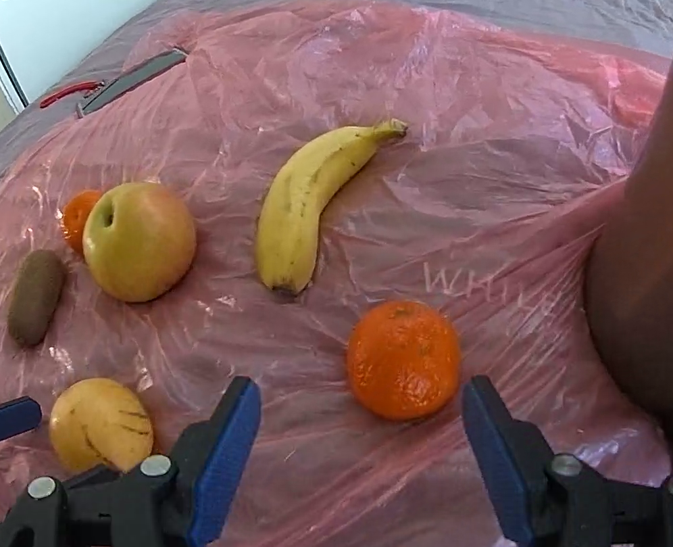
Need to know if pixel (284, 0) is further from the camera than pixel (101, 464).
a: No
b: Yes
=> b
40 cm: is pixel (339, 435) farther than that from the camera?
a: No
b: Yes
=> a
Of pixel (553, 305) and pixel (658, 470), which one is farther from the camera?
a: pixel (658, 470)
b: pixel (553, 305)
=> b
